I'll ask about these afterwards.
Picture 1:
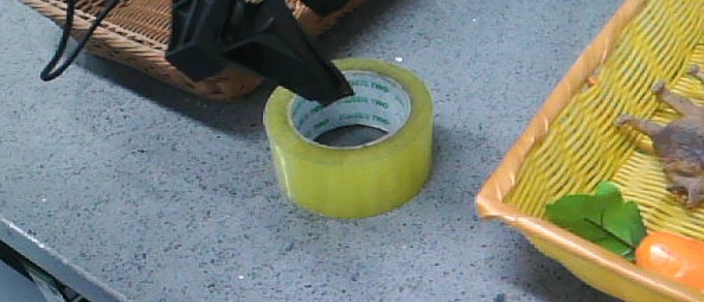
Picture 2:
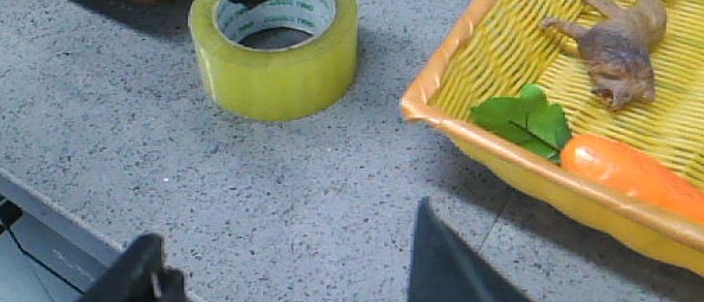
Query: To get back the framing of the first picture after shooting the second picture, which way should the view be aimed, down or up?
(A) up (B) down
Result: A
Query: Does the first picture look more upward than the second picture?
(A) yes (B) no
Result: A
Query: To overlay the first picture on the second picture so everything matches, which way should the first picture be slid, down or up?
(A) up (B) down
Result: A
